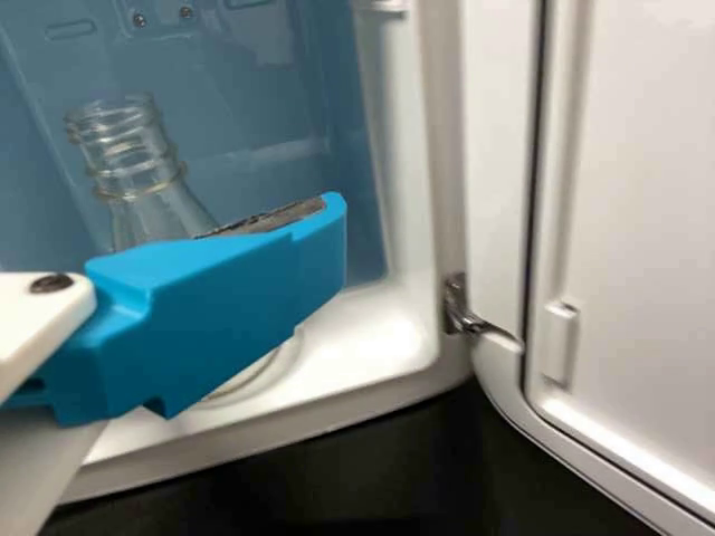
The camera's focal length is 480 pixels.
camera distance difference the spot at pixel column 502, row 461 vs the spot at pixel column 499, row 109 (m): 0.060
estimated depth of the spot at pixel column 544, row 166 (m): 0.160
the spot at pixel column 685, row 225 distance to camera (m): 0.137
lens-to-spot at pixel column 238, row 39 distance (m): 0.320
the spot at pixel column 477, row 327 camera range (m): 0.220
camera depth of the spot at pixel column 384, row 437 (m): 0.247
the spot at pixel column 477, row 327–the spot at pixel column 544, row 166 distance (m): 0.085
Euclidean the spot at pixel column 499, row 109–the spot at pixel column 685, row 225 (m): 0.066
